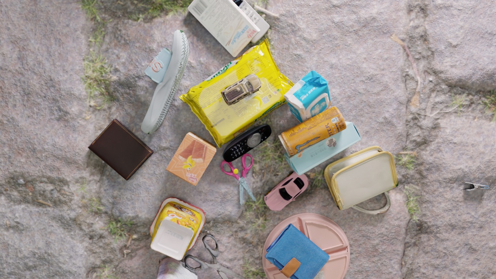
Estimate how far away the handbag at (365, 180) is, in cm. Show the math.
Edge pixels: (325, 180), (397, 180)
Physical span across the line of sight ≈ 18.0 cm
Span in pixels = 397 - 325 = 72 px
Focal length ≈ 360 px
Depth = focal length × physical span / span in pixels = 360 × 18.0 / 72 = 90.0 cm
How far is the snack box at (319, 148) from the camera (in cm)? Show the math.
Edge pixels: (289, 165), (357, 130)
Physical span across the line of sight ≈ 18.4 cm
Span in pixels = √((357 - 289)² + (165 - 130)²) = 76 px
Depth = focal length × physical span / span in pixels = 360 × 18.4 / 76 = 87.2 cm
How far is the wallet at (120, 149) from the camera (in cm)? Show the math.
Edge pixels: (101, 132), (140, 166)
Physical span across the line of sight ≈ 12.4 cm
Span in pixels = √((140 - 101)² + (166 - 132)²) = 52 px
Depth = focal length × physical span / span in pixels = 360 × 12.4 / 52 = 85.8 cm
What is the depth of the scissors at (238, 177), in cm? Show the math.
Edge pixels: (242, 156), (255, 201)
Physical span across the line of sight ≈ 11.6 cm
Span in pixels = √((255 - 242)² + (201 - 156)²) = 47 px
Depth = focal length × physical span / span in pixels = 360 × 11.6 / 47 = 88.9 cm
